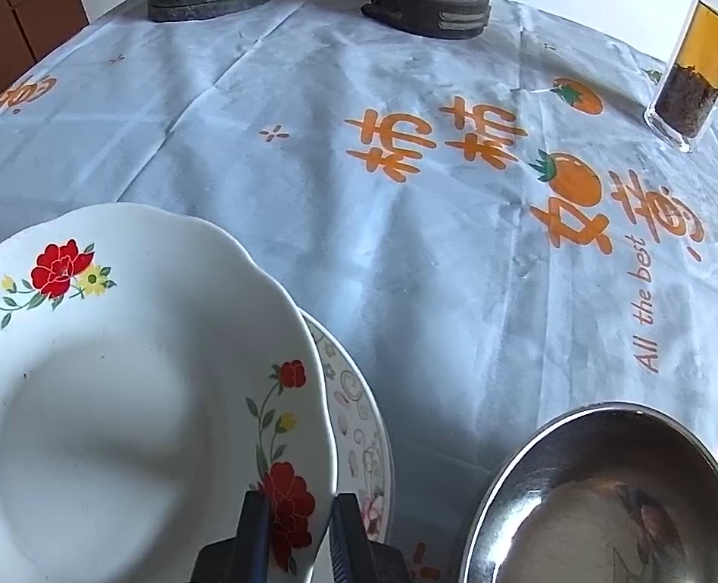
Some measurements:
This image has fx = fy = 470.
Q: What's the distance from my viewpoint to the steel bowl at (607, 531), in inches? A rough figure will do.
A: 6
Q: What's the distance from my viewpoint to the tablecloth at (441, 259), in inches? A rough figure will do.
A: 10
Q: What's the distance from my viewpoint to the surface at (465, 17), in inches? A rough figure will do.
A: 16
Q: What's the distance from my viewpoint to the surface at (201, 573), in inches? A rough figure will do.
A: 3
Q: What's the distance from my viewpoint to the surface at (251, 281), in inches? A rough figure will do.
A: 6
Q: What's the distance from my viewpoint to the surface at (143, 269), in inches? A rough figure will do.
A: 6
